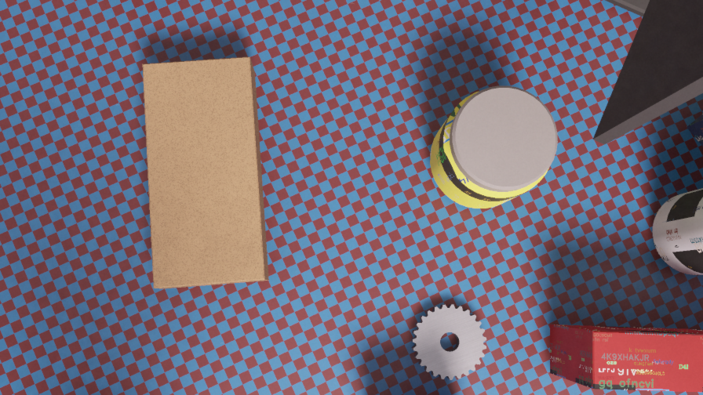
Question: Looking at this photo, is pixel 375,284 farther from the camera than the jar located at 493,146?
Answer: Yes.

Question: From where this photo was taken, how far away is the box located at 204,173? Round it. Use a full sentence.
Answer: The camera is separated from the box located at 204,173 by 57 cm.

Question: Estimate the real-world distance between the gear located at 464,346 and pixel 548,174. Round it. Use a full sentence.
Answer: A string stretched from the gear located at 464,346 to pixel 548,174 would measure 16 cm.

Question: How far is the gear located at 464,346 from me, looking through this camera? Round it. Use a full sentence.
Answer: The image puts the gear located at 464,346 at a depth of 59 cm.

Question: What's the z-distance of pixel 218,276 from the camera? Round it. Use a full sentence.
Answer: Pixel 218,276 sits 56 cm from the camera.

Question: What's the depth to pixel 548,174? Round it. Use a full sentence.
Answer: Looking through the camera, pixel 548,174 is about 62 cm away.

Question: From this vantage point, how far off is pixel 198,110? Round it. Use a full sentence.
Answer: Pixel 198,110 is at a depth of 57 cm.

